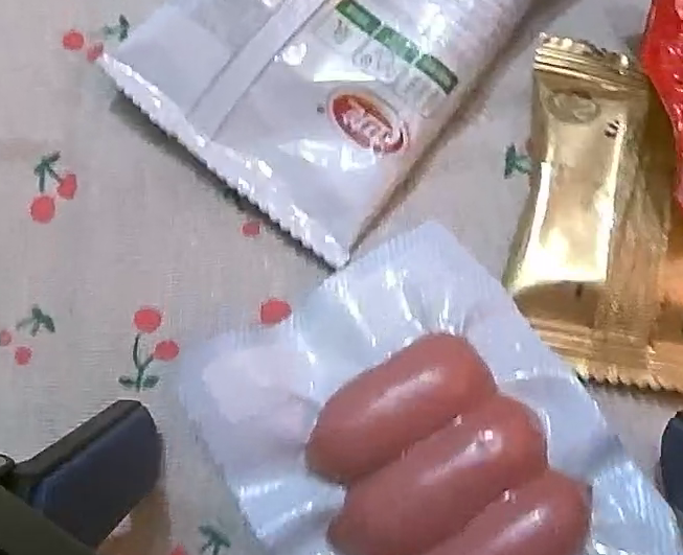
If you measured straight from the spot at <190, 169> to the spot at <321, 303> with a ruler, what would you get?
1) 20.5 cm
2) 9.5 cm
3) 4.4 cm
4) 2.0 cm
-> 3)
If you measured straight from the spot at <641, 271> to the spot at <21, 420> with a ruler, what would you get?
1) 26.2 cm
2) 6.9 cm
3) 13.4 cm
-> 3)
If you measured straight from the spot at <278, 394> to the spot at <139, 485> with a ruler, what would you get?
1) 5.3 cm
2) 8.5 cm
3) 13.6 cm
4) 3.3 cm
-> 4)
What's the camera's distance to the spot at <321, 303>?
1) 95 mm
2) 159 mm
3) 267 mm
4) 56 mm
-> 2)
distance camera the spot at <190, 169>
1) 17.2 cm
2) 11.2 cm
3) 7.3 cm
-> 1)
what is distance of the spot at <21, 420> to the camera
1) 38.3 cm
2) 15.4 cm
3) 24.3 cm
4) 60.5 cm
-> 2)
